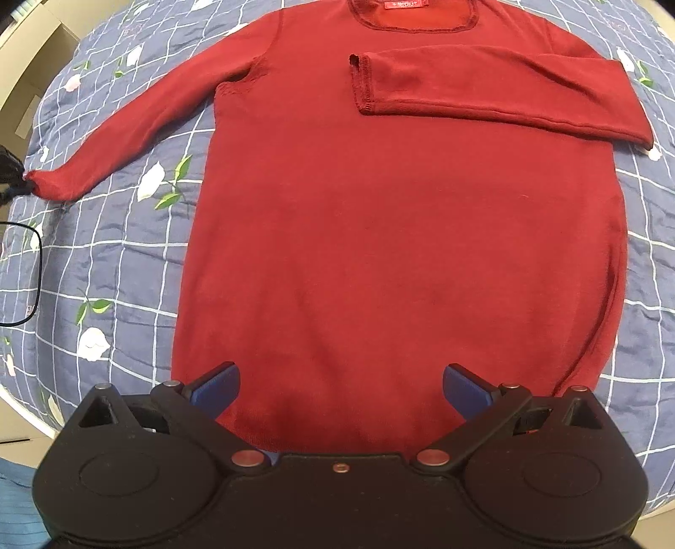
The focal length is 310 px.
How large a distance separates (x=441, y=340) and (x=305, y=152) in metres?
0.19

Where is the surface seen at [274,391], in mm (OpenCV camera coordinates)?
(-52, 74, 222)

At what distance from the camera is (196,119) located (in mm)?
290

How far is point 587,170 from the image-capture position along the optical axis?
19.9cm

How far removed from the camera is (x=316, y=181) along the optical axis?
239mm

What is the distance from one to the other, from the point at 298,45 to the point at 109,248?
12.58 inches

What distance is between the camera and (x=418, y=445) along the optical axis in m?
0.20

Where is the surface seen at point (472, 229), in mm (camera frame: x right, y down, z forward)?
(94, -46, 213)

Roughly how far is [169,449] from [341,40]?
382 mm

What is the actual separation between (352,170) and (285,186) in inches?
2.18

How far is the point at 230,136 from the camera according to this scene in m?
0.26

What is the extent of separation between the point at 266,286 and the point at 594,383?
0.27 m

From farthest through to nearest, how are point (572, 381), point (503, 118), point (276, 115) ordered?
point (276, 115)
point (503, 118)
point (572, 381)

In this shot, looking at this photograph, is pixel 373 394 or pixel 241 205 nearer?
pixel 373 394

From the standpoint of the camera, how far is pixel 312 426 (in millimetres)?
214

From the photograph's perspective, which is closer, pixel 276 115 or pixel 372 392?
pixel 372 392

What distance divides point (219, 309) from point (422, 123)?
0.23m

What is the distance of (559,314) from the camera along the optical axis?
18.9cm

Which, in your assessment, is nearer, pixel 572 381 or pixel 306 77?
pixel 572 381

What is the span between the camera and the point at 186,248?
26.2cm

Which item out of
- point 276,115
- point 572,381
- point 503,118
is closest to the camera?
point 572,381

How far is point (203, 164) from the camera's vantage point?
0.892 ft

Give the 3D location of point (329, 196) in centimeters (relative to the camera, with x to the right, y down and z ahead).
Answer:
(-1.1, -7.5, 23.5)
